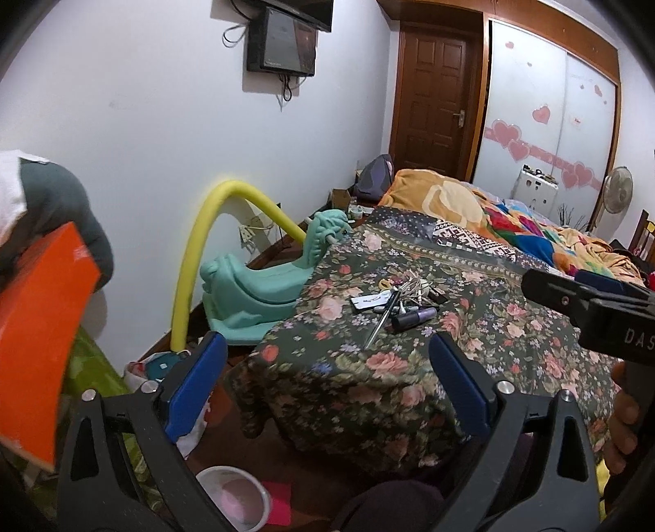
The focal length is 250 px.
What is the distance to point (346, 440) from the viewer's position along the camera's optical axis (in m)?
0.335

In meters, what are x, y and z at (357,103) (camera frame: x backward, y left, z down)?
(-1.747, -0.240, -1.304)

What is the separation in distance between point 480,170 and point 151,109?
231.7 cm

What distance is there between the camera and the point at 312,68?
3.082ft

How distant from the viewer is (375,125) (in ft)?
7.520

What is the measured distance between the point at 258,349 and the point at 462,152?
2829mm

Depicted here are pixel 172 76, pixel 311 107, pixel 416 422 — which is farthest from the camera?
pixel 311 107

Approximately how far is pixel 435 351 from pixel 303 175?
1428 millimetres

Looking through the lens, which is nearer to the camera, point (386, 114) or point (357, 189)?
point (357, 189)

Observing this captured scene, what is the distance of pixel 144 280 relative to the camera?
2.164ft

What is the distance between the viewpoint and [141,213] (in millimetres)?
588

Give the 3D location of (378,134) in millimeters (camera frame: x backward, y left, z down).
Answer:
(-2485, -561, -1428)

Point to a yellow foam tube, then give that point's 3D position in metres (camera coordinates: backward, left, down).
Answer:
(190,253), at (-0.794, 0.485, -0.034)

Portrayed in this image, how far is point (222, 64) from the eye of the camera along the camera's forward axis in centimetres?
61.8

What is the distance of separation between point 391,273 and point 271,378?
31.6cm

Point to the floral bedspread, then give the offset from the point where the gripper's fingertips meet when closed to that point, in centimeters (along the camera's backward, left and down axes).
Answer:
(369,360), offset (-20.7, -5.9, 10.4)

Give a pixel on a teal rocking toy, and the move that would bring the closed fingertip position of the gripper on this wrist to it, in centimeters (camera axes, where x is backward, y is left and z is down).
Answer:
(262, 282), offset (-72.5, 22.8, 3.3)

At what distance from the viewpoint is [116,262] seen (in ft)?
1.786

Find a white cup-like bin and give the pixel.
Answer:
(236, 493)

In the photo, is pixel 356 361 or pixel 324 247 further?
pixel 324 247

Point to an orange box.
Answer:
(37,327)

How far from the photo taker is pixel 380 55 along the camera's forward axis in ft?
6.019
